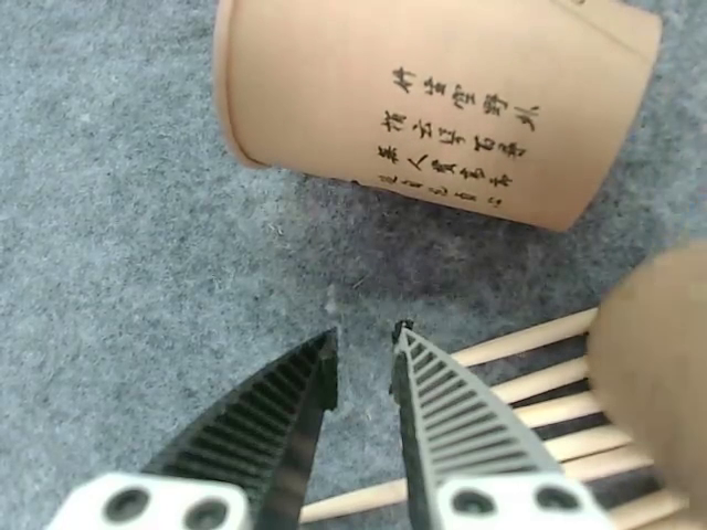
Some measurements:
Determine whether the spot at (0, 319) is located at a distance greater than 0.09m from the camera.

Yes.

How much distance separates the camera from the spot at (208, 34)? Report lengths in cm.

19.3

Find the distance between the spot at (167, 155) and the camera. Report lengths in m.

0.189

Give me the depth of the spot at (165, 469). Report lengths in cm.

8.4

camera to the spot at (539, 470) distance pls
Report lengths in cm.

7.5

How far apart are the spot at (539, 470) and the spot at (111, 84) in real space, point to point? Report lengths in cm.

20.7

